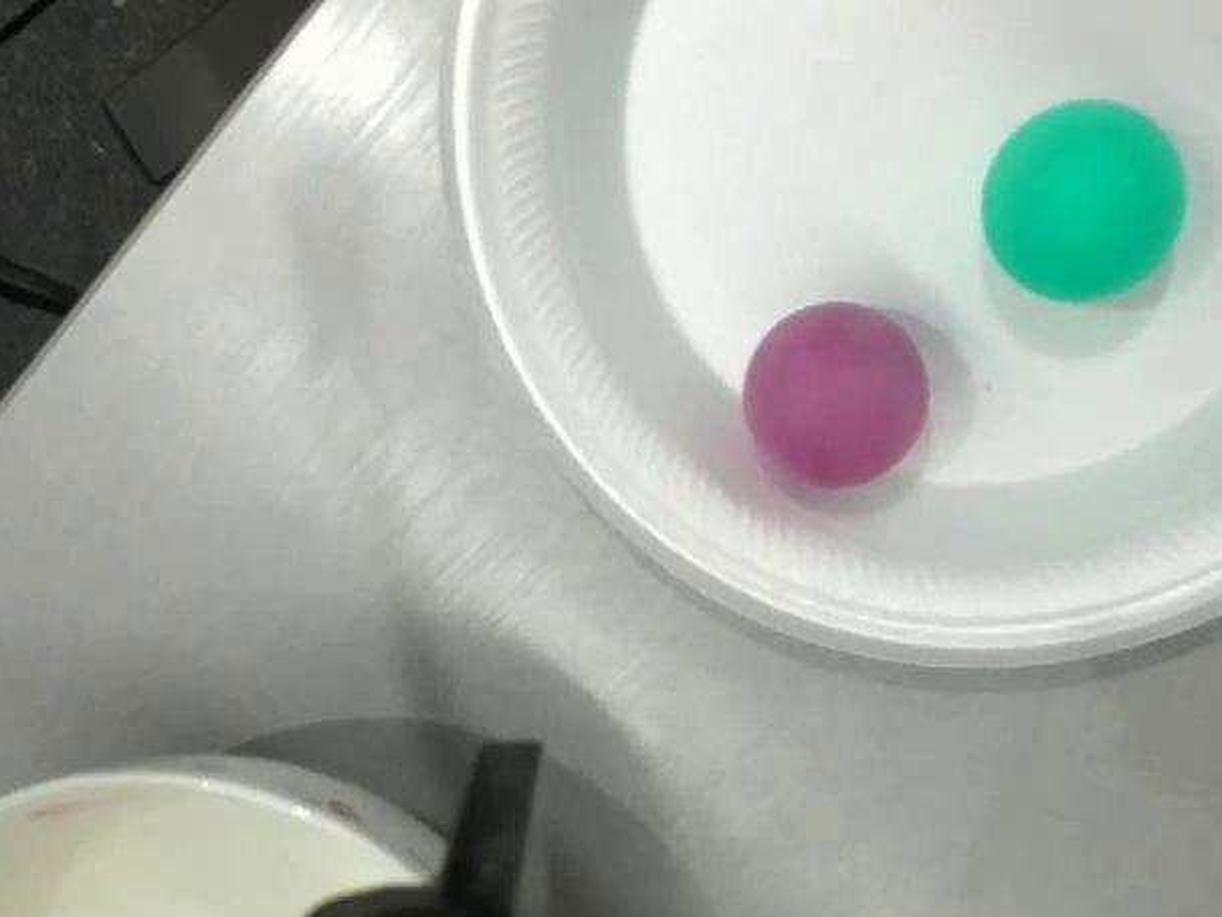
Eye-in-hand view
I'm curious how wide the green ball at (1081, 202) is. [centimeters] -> Probably around 3.9 centimetres.
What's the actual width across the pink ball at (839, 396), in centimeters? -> Best guess: 4.0 centimetres.
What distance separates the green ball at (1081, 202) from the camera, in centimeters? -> It's about 29.1 centimetres away.
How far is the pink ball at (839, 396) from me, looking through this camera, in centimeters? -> 31.0 centimetres from the camera.
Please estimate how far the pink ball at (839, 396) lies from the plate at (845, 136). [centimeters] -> ~6.1 centimetres
